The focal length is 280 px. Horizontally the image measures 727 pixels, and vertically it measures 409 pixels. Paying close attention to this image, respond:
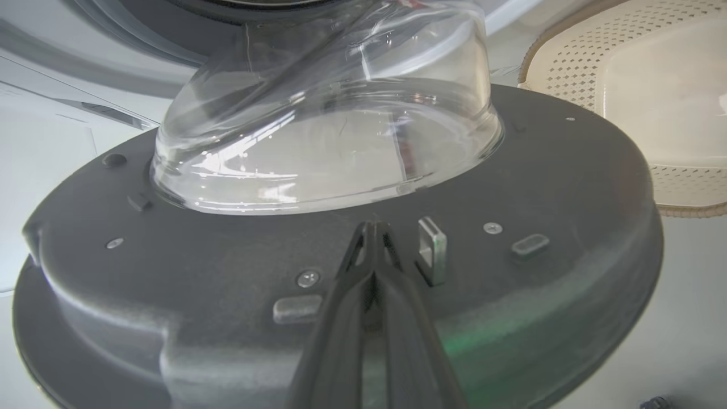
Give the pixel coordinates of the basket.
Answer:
(568, 74)

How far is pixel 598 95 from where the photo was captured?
37.1 cm

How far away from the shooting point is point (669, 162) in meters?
0.319

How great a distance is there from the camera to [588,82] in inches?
14.19

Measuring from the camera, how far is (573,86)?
0.365 metres
